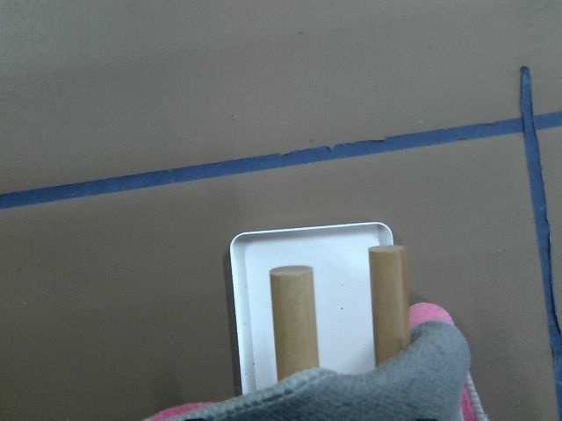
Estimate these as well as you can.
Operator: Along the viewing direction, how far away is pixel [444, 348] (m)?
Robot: 0.146 meters
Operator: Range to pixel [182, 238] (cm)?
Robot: 27.6 centimeters
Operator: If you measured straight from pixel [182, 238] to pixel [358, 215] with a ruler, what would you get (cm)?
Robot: 12.0 centimeters
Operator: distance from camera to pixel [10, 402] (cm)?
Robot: 27.9 centimeters
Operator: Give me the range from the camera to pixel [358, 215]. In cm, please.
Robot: 27.6 centimeters
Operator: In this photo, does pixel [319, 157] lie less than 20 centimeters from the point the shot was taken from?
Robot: no
